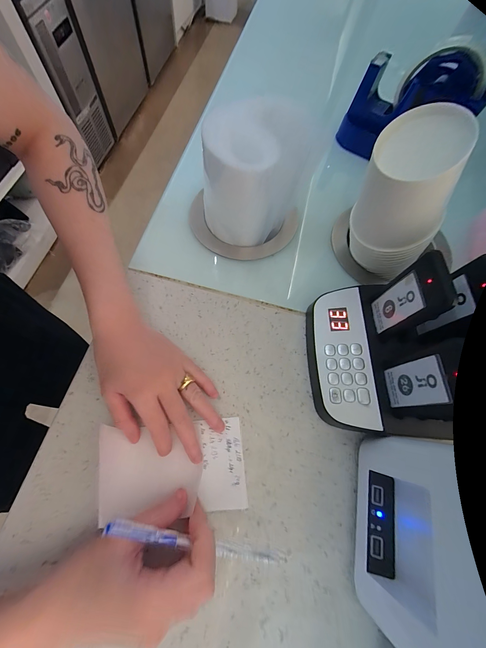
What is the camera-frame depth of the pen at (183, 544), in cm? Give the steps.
Edge pixels: (104, 526), (279, 562)
Physical span across the view ≈ 13.5 cm
Span in pixels = √((279 − 104)² + (562 − 526)²) = 179 px
Focal length ≈ 250 px
Depth = focal length × physical span ÷ span in pixels = 250 × 13.5 ÷ 179 = 18.9 cm
